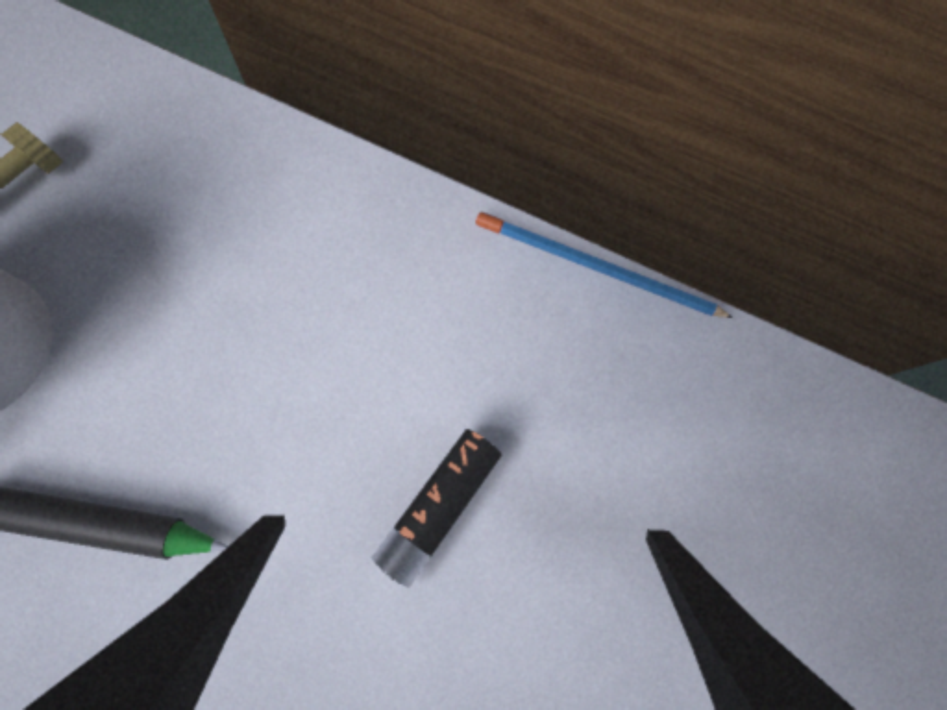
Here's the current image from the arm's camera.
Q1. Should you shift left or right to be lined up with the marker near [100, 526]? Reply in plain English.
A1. Should be left.

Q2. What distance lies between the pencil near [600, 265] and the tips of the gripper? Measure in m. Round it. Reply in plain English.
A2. I'd put it at 0.18 m.

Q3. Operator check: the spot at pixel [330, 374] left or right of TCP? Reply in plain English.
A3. The answer is left.

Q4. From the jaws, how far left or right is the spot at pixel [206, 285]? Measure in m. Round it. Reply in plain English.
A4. 0.14 m left to line up with the spot at pixel [206, 285].

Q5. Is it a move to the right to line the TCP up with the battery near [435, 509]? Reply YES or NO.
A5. NO

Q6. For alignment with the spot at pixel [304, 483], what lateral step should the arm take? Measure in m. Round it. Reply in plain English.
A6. About 0.08 m left.

